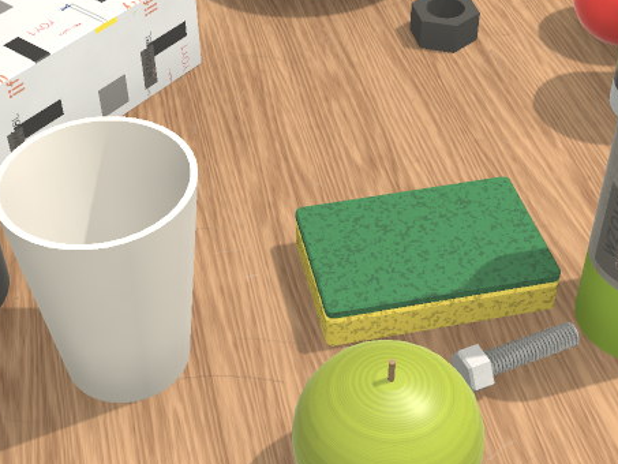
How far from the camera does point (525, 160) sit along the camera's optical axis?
1.949 feet

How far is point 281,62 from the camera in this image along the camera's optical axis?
2.191 feet

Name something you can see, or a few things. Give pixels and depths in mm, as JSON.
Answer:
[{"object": "box", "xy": [34, 41], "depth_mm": 567}, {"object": "cup", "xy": [115, 284], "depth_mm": 407}]

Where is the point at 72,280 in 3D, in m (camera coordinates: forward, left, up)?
(0.404, 0.091, -0.019)

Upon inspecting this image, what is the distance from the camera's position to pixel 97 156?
0.457 meters

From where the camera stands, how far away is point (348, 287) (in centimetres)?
48.8

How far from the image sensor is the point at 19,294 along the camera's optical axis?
0.522 m

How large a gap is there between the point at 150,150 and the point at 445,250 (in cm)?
15.0

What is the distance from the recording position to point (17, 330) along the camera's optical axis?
1.653 ft

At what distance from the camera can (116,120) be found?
0.447 metres

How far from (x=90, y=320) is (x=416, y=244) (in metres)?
0.166

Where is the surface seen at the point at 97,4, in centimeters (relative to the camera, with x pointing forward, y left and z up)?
(59.4, 12.1, 13.0)

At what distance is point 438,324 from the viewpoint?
19.65 inches
